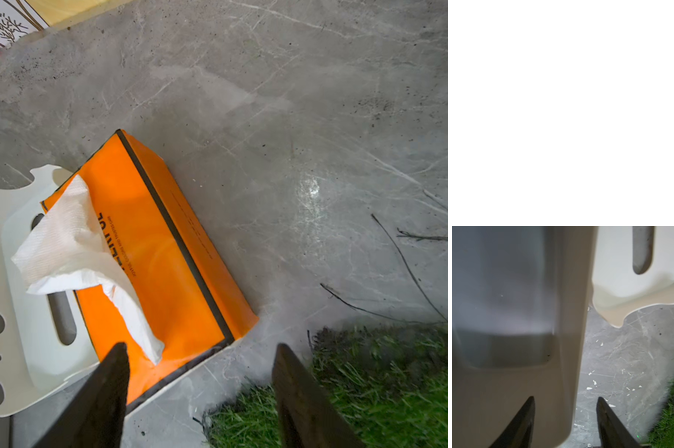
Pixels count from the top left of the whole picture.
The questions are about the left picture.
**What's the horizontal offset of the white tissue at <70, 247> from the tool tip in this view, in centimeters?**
left 7.8 cm

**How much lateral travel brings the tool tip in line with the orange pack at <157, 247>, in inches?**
left 1.0 in

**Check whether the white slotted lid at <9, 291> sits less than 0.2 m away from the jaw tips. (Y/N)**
N

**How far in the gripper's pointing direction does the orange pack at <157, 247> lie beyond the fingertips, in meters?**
about 0.087 m

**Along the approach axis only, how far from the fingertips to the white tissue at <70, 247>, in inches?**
about 3.2 in

